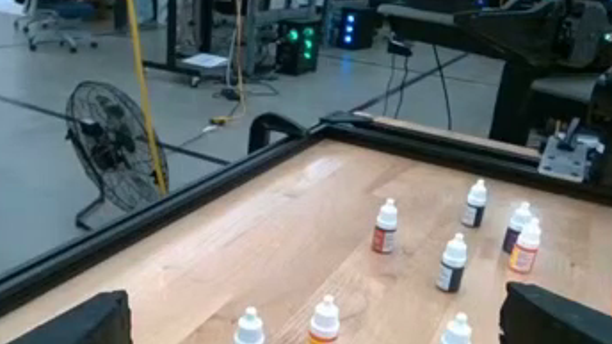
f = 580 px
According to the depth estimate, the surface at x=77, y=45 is 4.47 m from the camera.
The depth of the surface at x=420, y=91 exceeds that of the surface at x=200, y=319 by 3.14 m.
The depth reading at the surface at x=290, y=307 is 0.43 m.
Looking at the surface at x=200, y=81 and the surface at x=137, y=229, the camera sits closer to the surface at x=137, y=229.
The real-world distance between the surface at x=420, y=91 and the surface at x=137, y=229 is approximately 3.19 m.
